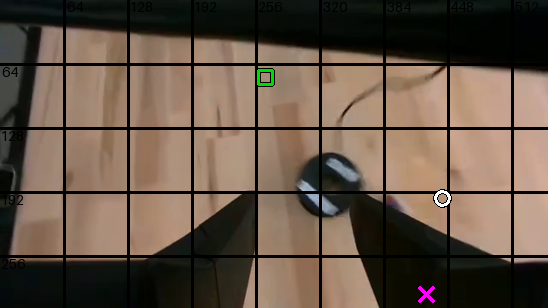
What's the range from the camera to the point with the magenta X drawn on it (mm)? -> Approx. 61 mm.
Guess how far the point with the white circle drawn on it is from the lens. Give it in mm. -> Approx. 311 mm.
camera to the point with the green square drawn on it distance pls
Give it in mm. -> Approx. 364 mm.
